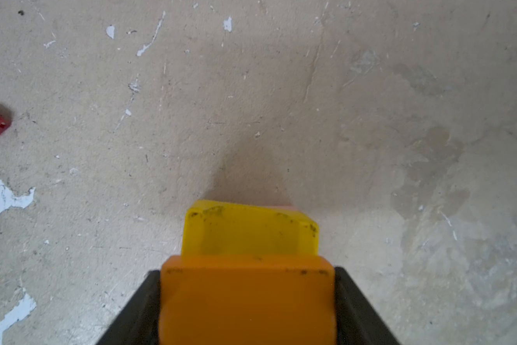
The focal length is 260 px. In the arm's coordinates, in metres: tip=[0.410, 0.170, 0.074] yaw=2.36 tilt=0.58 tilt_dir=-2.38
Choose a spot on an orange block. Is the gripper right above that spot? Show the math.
Orange block: pixel (247, 312)
Where the gripper would land: (239, 287)
Error right in the picture ≈ 0.003 m
Error up in the picture ≈ -0.001 m
Picture right, in the arm's axes = (cos(yaw), sin(yaw)) = (cos(2.36), sin(2.36)) = (-0.710, 0.704)
Picture up, in the arm's axes = (-sin(yaw), cos(yaw)) = (-0.704, -0.710)
Move = error right * picture right + error up * picture up = 0.003 * (-0.710, 0.704) + (-0.001) * (-0.704, -0.710) = (-0.001, 0.003) m
New position = tip + move = (0.410, 0.170) + (-0.001, 0.003) = (0.409, 0.173) m
Distance to move = sqrt((-0.001)^2 + 0.003^2) = 0.003 m
Lined up (within 0.02 m)? 0.003 < 0.02, so yes
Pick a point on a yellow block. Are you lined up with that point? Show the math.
Yellow block: pixel (249, 232)
Where the gripper would land: (239, 287)
Error right in the picture ≈ 0.005 m
Error up in the picture ≈ 0.012 m
Picture right, in the arm's axes = (cos(yaw), sin(yaw)) = (cos(2.36), sin(2.36)) = (-0.710, 0.704)
Picture up, in the arm's axes = (-sin(yaw), cos(yaw)) = (-0.704, -0.710)
Move = error right * picture right + error up * picture up = 0.005 * (-0.710, 0.704) + 0.012 * (-0.704, -0.710) = (-0.012, -0.005) m
New position = tip + move = (0.410, 0.170) + (-0.012, -0.005) = (0.398, 0.165) m
Distance to move = sqrt((-0.012)^2 + (-0.005)^2) = 0.013 m
Lined up (within 0.02 m)? 0.013 < 0.02, so yes
